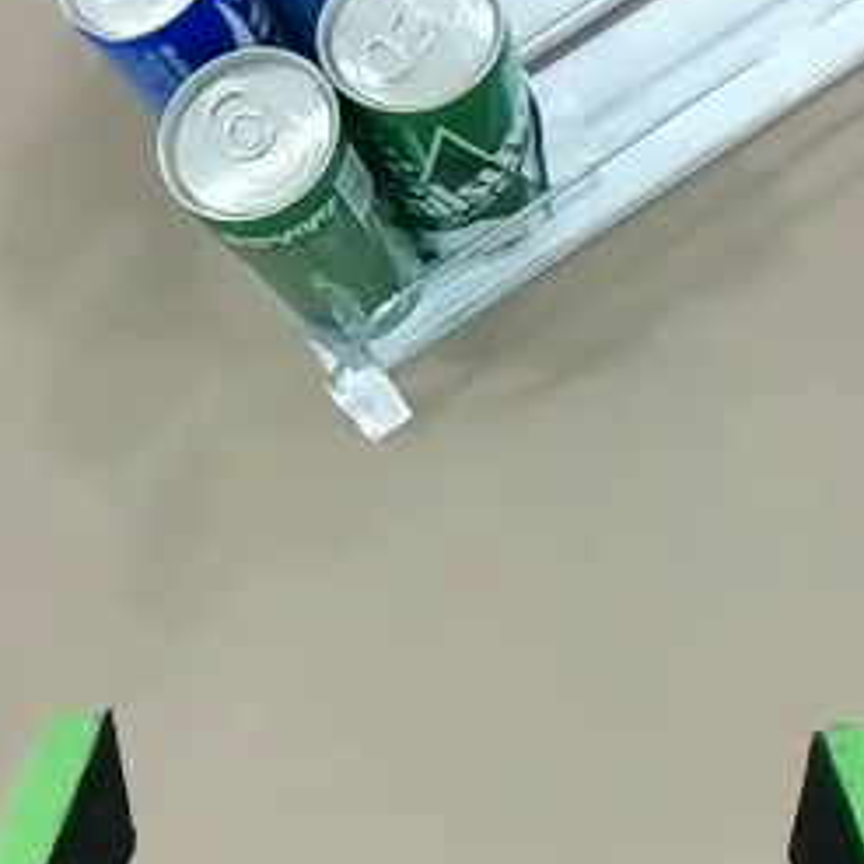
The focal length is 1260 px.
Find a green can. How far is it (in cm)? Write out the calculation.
Position in the image: (253, 155)
Opposite edges: (234, 246), (343, 137)
Size in pixels = √((343 - 234)² + (246 - 137)²) = 154 px
Real size ≈ 4.3 cm
Depth = focal length · real size / size in pixels = 1260 · 4.3 / 154 = 35.2 cm
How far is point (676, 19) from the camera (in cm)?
46.5
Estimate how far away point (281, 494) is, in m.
0.460
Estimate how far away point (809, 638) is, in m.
0.414
